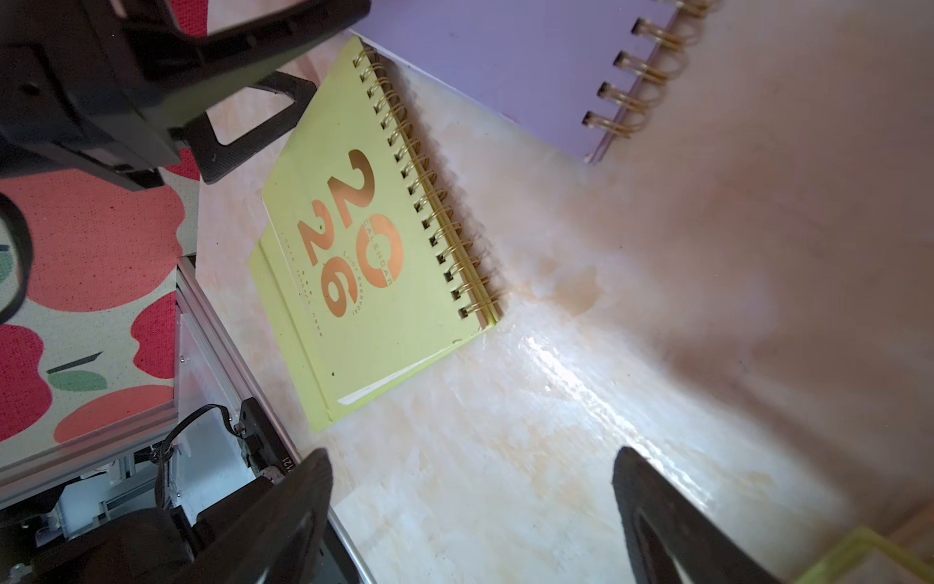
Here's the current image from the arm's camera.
how much do i slide the jaws over and up or down so they're lined up on the lilac cover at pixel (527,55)
I need it in centimetres. Use signs: + is right and down.
Answer:
(1.9, -10.3)
Robot self-check: advance 3 centimetres in gripper direction; still short of the lilac cover?
Answer:
yes
